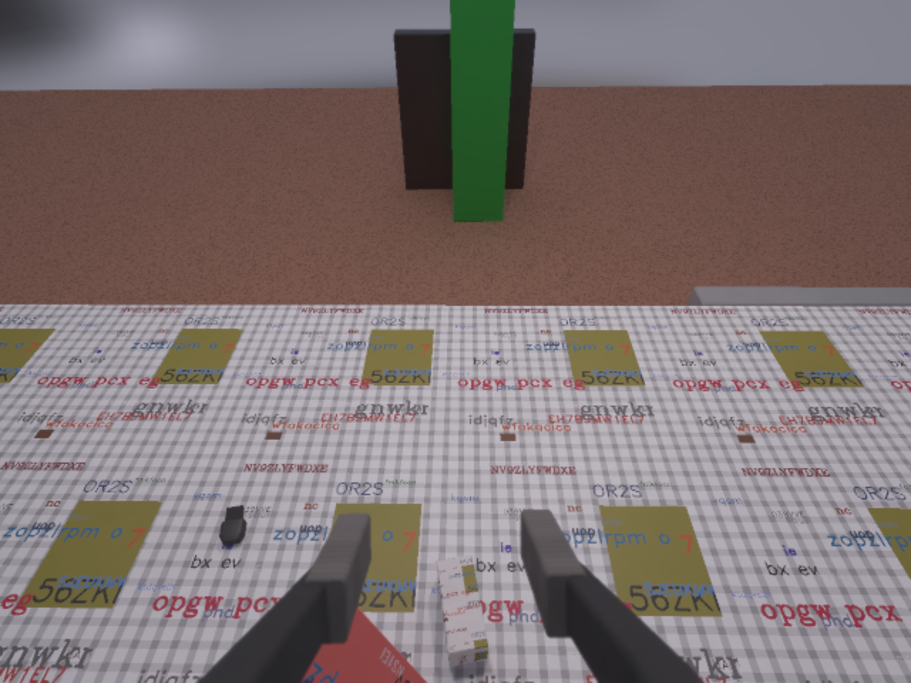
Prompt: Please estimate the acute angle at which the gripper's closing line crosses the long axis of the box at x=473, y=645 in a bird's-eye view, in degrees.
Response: 83

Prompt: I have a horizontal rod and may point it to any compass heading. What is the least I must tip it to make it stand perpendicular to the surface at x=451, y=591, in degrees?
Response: 90

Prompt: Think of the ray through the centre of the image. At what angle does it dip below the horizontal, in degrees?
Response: 43

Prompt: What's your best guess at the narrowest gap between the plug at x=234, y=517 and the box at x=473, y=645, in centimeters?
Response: 17.6

